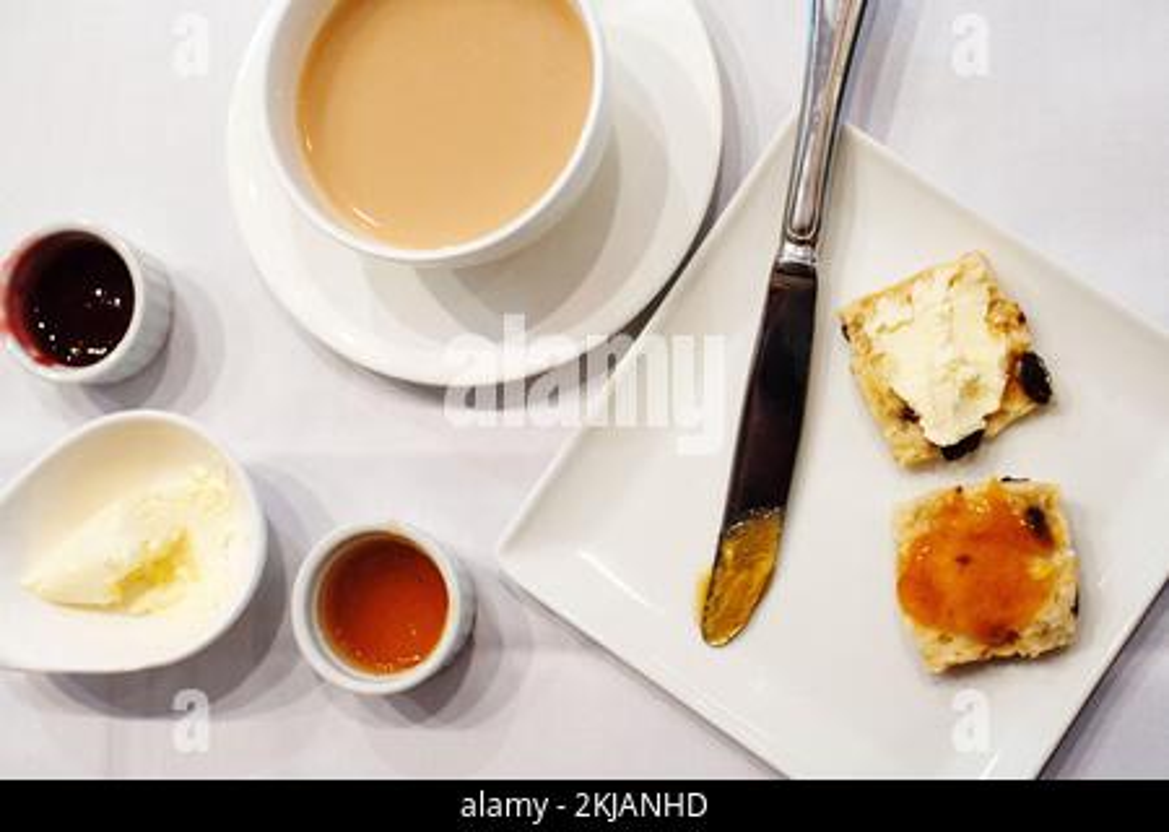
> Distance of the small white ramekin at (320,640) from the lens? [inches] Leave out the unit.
21.6
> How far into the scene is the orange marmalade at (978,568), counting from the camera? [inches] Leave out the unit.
20.7
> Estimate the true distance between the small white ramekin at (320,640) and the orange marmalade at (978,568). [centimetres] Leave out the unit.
20.0
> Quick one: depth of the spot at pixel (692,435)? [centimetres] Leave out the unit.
54.9
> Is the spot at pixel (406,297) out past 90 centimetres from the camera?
nope
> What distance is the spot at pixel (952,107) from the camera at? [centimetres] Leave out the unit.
55.6
